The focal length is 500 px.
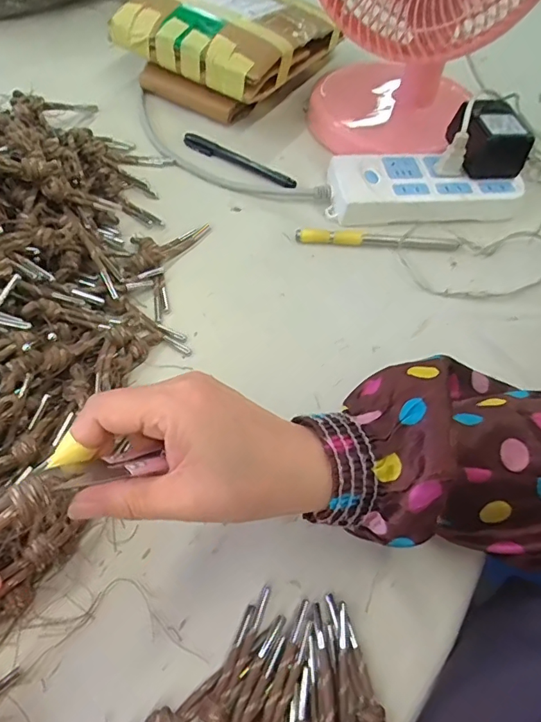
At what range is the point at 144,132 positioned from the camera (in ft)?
1.789

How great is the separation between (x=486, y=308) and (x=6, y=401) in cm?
37.3

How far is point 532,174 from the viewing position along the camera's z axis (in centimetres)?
56.0

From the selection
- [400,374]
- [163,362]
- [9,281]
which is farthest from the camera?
[163,362]

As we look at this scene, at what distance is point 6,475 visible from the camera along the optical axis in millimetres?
290

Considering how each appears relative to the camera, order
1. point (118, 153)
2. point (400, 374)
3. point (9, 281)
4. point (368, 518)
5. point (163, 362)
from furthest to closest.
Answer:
point (118, 153), point (163, 362), point (9, 281), point (400, 374), point (368, 518)

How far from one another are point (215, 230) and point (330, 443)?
0.937 feet

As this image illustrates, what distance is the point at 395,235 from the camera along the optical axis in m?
0.471

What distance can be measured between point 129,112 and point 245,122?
0.130 meters

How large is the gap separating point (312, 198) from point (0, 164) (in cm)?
27.3

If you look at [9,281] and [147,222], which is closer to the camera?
[9,281]

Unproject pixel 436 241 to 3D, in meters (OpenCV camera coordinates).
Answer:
(0.152, -0.109, 0.465)

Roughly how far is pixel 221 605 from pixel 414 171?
423mm

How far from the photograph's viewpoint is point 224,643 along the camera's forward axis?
278 mm

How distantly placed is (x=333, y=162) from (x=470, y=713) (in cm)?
45.8

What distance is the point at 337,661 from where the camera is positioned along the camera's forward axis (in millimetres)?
270

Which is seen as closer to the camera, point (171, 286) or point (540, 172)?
point (171, 286)

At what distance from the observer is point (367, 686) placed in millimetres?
265

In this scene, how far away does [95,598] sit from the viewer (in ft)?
0.936

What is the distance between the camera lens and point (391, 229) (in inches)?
18.58

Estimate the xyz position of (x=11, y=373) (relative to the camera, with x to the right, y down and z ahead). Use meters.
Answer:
(-0.164, 0.008, 0.312)

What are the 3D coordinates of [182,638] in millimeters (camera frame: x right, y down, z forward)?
(-50, 156, 278)

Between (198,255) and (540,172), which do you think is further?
(540,172)
